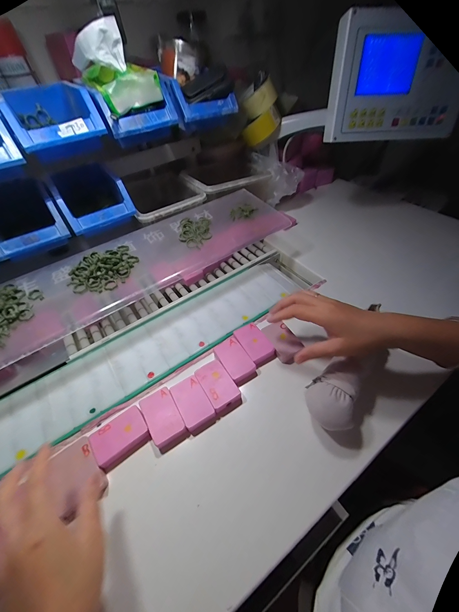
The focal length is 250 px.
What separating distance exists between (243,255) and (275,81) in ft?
2.22

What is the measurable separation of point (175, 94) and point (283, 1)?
60.5 cm

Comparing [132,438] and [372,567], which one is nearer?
[372,567]

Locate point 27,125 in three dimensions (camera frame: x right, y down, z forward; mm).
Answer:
(-362, -323, 449)

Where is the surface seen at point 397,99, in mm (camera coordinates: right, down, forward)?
(298, -368, 446)

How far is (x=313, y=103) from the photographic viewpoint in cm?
77.6

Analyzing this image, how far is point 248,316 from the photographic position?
46.8 cm

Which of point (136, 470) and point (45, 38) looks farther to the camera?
point (45, 38)

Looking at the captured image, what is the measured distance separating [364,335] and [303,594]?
1.072 feet

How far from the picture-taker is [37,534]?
20.2 centimetres

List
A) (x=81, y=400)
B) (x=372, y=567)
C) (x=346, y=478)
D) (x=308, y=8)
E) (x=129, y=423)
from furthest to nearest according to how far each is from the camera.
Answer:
1. (x=308, y=8)
2. (x=81, y=400)
3. (x=129, y=423)
4. (x=346, y=478)
5. (x=372, y=567)

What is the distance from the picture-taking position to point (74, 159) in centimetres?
51.9

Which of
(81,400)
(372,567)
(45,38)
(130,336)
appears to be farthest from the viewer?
(45,38)

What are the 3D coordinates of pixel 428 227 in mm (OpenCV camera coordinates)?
(569, -224, 719)

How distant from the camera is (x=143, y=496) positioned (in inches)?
12.11

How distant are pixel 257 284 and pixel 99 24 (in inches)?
17.98

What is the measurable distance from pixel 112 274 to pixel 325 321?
0.34 metres

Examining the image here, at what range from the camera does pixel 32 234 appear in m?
0.44

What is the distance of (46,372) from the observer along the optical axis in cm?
41.9

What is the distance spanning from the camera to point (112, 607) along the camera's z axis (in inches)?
9.58

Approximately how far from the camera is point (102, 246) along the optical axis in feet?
1.57

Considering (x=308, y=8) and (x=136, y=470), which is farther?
(x=308, y=8)

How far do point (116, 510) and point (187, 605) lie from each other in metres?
0.12
